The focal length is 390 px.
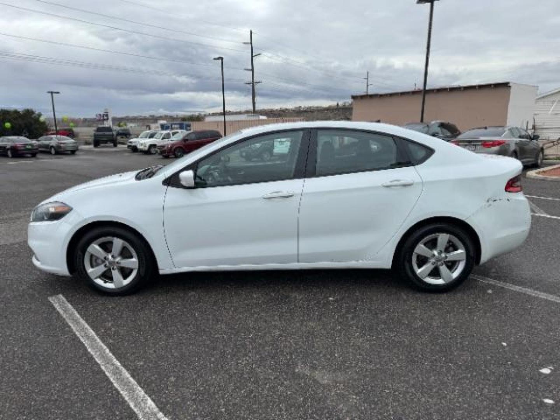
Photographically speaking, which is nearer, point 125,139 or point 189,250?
point 189,250

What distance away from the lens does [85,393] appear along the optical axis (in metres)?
2.40

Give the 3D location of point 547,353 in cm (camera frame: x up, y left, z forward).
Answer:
(-99, -185, 272)

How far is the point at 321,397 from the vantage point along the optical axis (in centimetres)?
234

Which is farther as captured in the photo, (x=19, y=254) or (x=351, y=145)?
(x=19, y=254)

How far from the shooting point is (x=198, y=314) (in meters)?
3.35

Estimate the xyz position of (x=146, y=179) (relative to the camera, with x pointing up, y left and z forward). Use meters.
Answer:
(0.28, 1.22, 3.59)

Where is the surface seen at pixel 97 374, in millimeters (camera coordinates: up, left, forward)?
(-1078, 1196, 2582)

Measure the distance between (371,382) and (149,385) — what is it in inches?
54.7

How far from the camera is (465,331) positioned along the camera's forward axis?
119 inches

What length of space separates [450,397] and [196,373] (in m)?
1.58

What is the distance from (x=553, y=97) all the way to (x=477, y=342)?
115 ft

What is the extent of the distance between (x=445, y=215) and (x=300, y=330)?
161cm

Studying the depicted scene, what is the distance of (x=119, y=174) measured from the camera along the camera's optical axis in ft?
14.1

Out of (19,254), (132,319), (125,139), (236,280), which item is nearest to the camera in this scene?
(132,319)

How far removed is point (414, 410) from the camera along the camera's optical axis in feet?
7.31

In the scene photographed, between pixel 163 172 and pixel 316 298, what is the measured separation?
5.96ft

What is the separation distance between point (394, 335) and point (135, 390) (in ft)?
6.11

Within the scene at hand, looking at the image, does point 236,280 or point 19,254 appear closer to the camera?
point 236,280

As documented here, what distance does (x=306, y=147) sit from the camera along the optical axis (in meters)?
3.53

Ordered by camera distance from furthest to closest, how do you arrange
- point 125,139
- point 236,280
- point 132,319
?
1. point 125,139
2. point 236,280
3. point 132,319

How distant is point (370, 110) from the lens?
2900cm

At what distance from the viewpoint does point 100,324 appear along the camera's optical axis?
3.21 m
